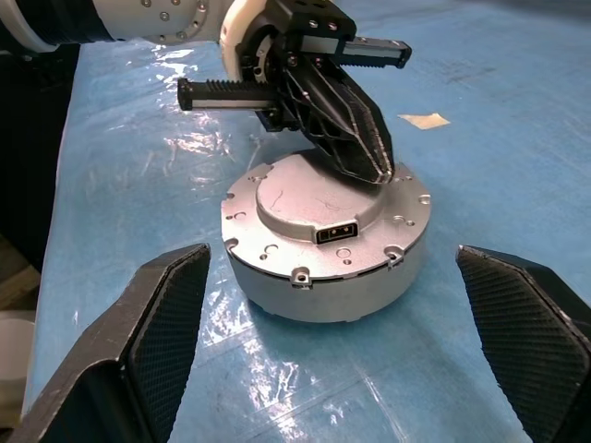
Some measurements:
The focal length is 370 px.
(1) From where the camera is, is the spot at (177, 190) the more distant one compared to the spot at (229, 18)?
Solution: yes
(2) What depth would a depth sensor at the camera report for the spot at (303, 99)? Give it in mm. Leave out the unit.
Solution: 160
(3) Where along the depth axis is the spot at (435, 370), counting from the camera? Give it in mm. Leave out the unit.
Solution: 149
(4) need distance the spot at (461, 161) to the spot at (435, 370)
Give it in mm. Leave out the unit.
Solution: 157
